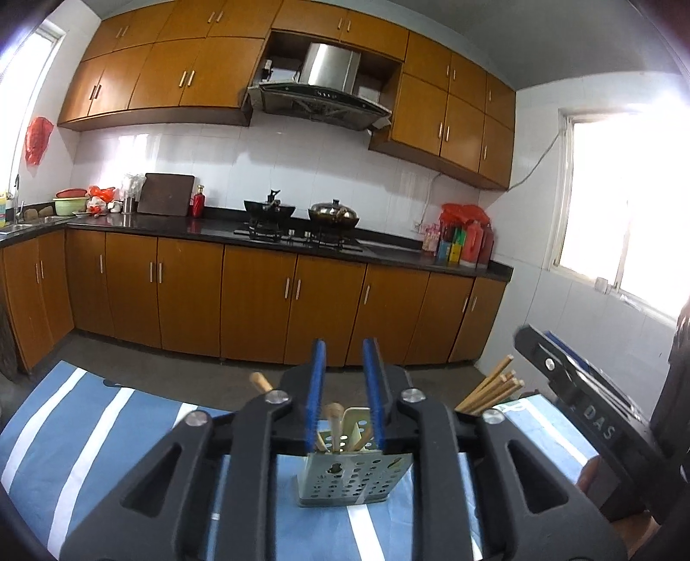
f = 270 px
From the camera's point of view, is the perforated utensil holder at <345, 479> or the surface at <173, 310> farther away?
The surface at <173, 310>.
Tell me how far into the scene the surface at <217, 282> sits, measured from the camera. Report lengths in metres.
1.255 metres.
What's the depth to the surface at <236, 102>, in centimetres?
116.2 centimetres.
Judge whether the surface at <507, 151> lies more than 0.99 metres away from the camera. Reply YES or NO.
YES.
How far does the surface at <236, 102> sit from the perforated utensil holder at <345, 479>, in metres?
1.663 metres.
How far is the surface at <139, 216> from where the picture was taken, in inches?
52.8 inches.
